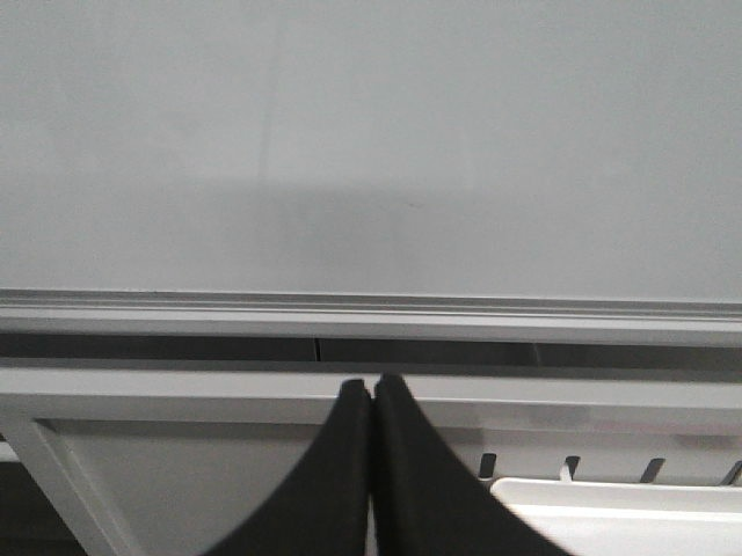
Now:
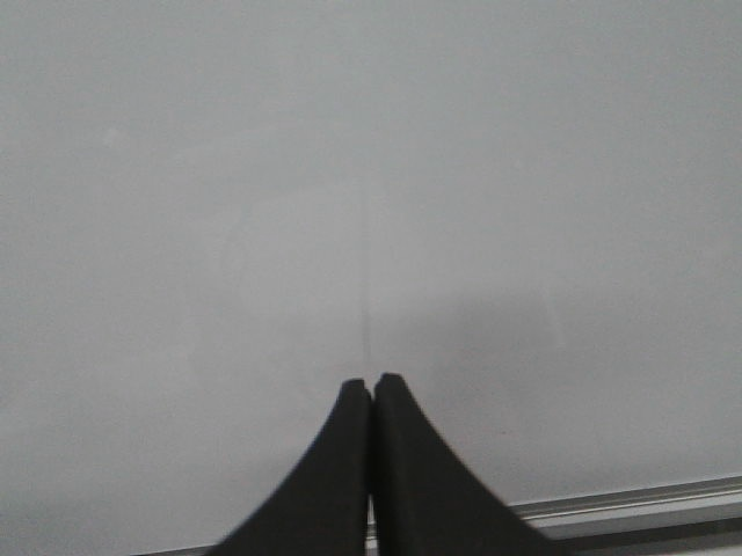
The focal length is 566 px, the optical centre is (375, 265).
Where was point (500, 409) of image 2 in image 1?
[395, 183]
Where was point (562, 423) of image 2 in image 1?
[459, 214]
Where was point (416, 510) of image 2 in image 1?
on the gripper
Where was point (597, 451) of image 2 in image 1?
[487, 252]
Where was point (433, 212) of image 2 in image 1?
out of view
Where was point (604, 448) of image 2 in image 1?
[495, 251]
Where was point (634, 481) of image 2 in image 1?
[514, 292]
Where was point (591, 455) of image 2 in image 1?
[479, 257]
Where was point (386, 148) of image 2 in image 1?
out of view
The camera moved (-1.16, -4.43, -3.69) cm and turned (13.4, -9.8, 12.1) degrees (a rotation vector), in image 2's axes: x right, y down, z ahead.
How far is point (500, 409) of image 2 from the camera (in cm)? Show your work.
Match in image 1: (395, 183)
Lens distortion: small
With the camera's turn undone = (395, 183) rotated by (-13.4, 9.8, -12.1) degrees = (489, 302)
Disparity in y = 302 - 409 = -107 px
Pixels from centre = 302 - 265 = 37 px
Depth = (focal length · move down - pixels from centre · move ahead) / disparity = (566 · (-4.43) - 37 · (-3.69)) / (-107) = (-2507.38 - (-136.53)) / (-107) = -2370.85 / (-107) = 22.2 cm
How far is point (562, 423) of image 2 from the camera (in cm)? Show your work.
Match in image 1: (459, 214)
Lens distortion: small
With the camera's turn undone = (459, 214) rotated by (-13.4, 9.8, -12.1) degrees = (563, 319)
Disparity in y = 319 - 423 = -104 px
Pixels from centre = 319 - 265 = 54 px
Depth = (focal length · move down - pixels from centre · move ahead) / disparity = (566 · (-4.43) - 54 · (-3.69)) / (-104) = (-2507.38 - (-199.26)) / (-104) = -2308.12 / (-104) = 22.2 cm
